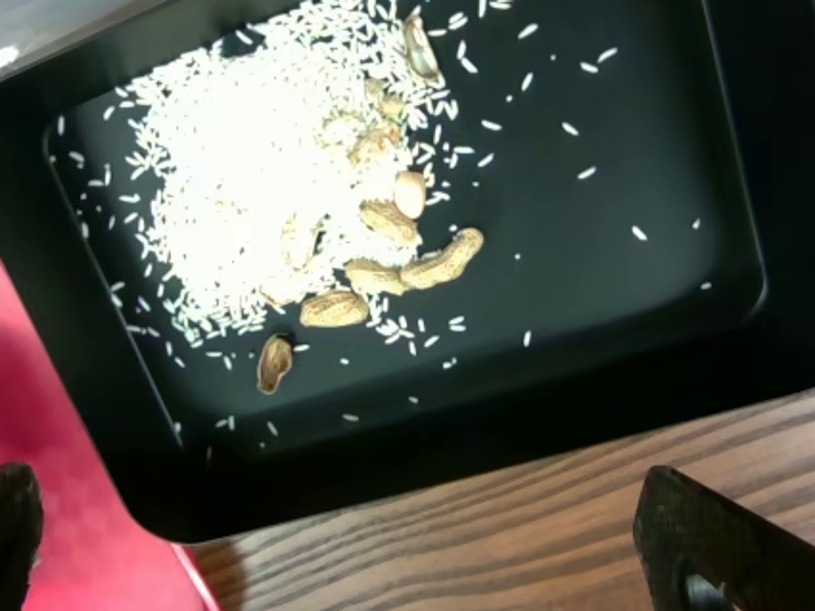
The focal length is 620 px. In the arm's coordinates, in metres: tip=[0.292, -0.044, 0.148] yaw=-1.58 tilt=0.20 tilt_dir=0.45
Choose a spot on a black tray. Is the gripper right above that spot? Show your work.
Black tray: at (702, 115)
Going straight down, the gripper lands at: (375, 261)
Gap right in the picture ≈ 0.113 m
Gap up in the picture ≈ 0.057 m
Picture right, in the arm's axes = (cos(yaw), sin(yaw)) = (cos(-1.58), sin(-1.58)) = (-0.009, -1.000)
Picture up, in the arm's axes = (-sin(yaw), cos(yaw)) = (1.000, -0.009)
Move = gap right × picture right + gap up × picture up = 0.113 × (-0.009, -1.000) + 0.057 × (1.000, -0.009) = (0.056, -0.114) m
Target = tip + move = (0.292, -0.044) + (0.056, -0.114) = (0.348, -0.158) m
Length of the move = √(0.056² + (-0.114)²) = 0.127 m
Lined up (within 0.02 m)? 0.127 ≥ 0.02, so no
